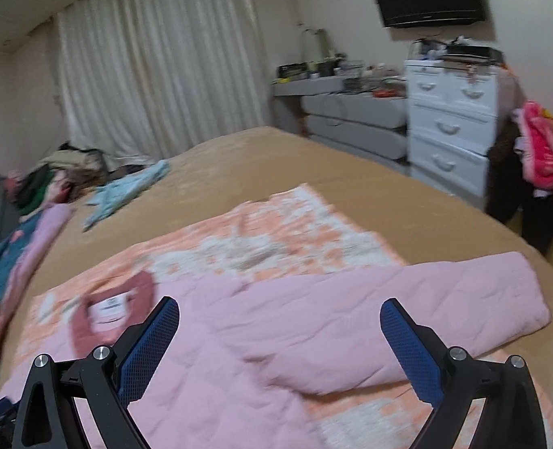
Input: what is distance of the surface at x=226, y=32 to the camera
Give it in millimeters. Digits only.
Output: 2028
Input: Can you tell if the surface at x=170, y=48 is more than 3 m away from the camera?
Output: no
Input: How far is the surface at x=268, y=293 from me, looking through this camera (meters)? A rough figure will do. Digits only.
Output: 0.36
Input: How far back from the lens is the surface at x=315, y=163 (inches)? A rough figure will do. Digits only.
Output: 32
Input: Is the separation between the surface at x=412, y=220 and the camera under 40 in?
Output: yes
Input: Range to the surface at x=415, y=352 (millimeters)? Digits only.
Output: 70
